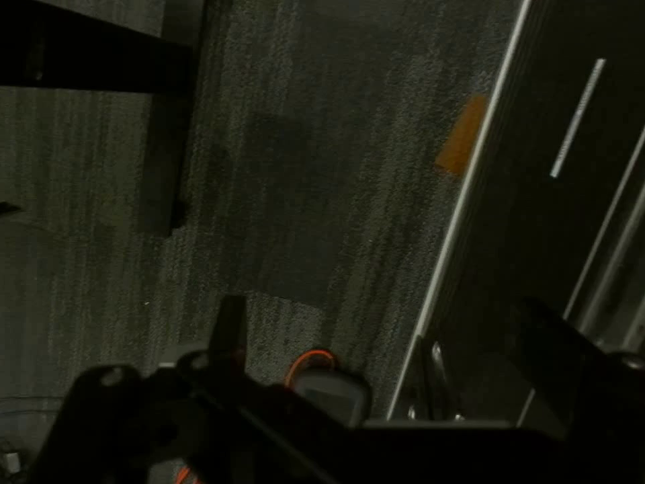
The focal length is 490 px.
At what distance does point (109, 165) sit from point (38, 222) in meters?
0.220

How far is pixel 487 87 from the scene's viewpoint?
864 mm

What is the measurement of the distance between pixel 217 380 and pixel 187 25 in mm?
855

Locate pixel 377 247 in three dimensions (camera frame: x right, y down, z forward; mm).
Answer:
(105, 10, 956)

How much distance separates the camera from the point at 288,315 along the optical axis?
101.5cm

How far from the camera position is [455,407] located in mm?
521

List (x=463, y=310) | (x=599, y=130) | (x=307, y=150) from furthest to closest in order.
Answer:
1. (x=307, y=150)
2. (x=463, y=310)
3. (x=599, y=130)

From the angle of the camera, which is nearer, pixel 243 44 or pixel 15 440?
pixel 243 44

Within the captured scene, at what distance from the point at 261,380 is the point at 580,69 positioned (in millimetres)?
846

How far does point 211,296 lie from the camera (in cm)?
102.3

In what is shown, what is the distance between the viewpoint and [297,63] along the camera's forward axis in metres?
0.883

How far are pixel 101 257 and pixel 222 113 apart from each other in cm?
41.2

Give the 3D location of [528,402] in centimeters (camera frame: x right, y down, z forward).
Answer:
(14.4, 11.3, 35.7)

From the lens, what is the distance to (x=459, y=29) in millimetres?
846

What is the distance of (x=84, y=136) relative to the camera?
0.963m

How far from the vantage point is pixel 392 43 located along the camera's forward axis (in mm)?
860

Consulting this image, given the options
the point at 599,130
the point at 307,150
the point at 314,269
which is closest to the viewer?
the point at 599,130

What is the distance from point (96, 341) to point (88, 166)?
0.397 m

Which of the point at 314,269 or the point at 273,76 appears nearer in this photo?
the point at 273,76

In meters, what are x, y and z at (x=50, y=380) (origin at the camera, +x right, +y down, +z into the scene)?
(-0.649, 0.330, 1.134)

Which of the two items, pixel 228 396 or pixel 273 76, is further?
pixel 273 76

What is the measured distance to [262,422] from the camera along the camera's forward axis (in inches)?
3.40

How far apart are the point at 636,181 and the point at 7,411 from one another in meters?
1.384
